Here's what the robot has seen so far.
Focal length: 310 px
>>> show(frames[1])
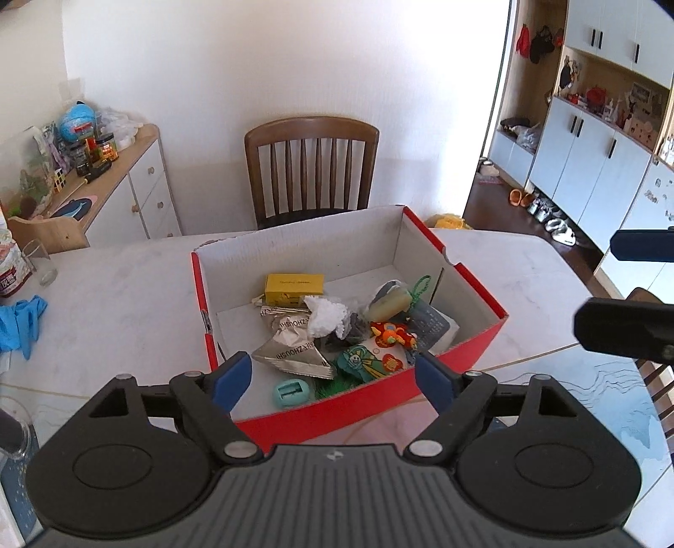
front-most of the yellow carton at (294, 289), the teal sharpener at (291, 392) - the teal sharpener
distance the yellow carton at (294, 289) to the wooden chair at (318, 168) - 827mm
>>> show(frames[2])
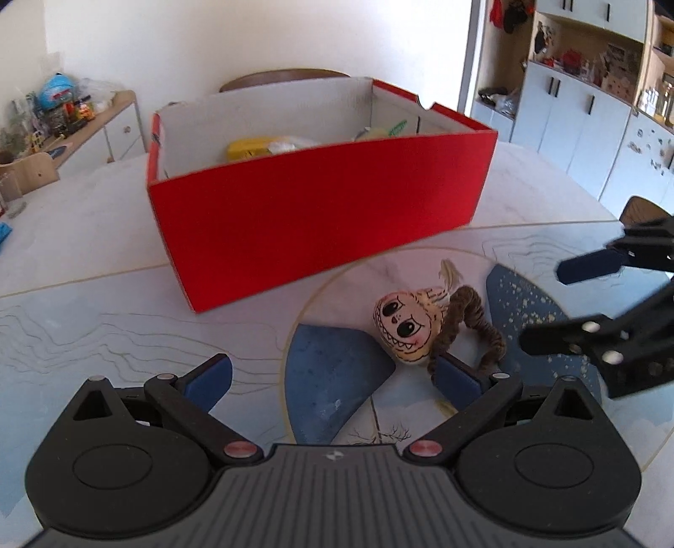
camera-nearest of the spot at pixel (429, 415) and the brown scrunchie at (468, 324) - the spot at pixel (429, 415)
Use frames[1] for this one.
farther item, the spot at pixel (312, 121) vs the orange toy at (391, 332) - the spot at pixel (312, 121)
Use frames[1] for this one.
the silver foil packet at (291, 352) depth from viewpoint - 326mm
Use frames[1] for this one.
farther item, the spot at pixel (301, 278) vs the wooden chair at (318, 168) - the wooden chair at (318, 168)
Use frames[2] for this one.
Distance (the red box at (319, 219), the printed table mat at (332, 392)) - 112mm
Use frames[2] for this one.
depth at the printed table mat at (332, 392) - 182mm
